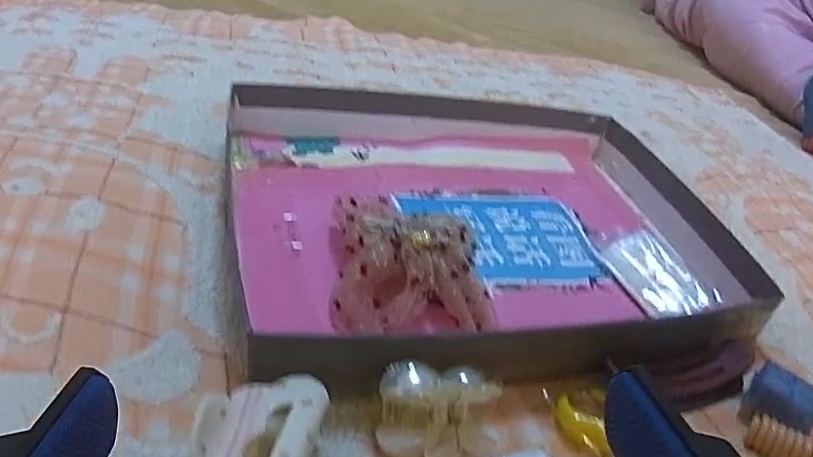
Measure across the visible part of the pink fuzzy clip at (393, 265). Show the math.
True span ~ 6.3 cm
Edge pixels: (341, 264), (475, 268)
Span in the image = sqrt((475 - 341)**2 + (268 - 264)**2) = 134 px
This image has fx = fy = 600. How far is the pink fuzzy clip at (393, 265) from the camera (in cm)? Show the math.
Depth = focal length * true span / span in the image = 600 * 6.3 / 134 = 28.2 cm
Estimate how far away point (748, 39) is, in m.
0.812
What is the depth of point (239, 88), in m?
0.387
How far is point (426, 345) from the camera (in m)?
0.224
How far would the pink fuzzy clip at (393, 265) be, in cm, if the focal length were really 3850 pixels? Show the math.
Depth = focal length * true span / span in the image = 3850 * 6.3 / 134 = 181.0 cm
